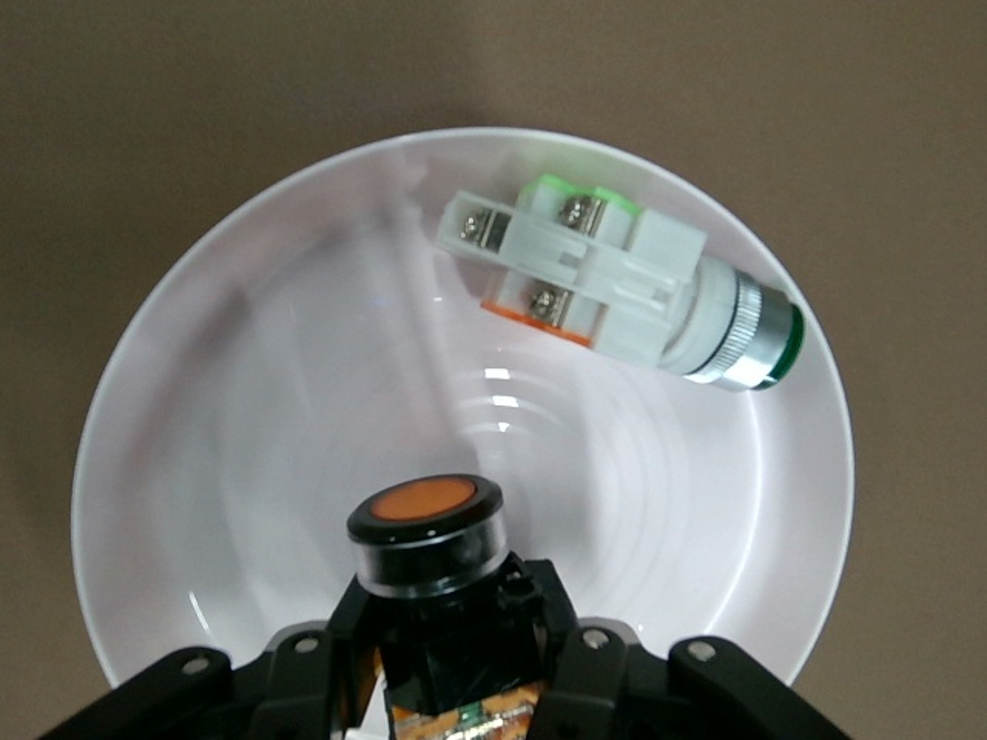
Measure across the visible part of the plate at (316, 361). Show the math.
Actual span ~ 17.2 cm
Edge pixels: (91, 407), (845, 404)
Apparent span = sqrt((845 - 91)**2 + (407 - 404)**2) = 754 px
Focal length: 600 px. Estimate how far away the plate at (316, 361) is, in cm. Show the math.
Distance = focal length * actual span / apparent span = 600 * 17.2 / 754 = 13.7 cm
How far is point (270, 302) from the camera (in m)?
0.135
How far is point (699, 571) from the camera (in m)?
0.167
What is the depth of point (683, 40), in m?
0.145
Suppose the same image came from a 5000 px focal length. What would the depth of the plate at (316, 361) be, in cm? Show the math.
Distance = focal length * actual span / apparent span = 5000 * 17.2 / 754 = 114.1 cm
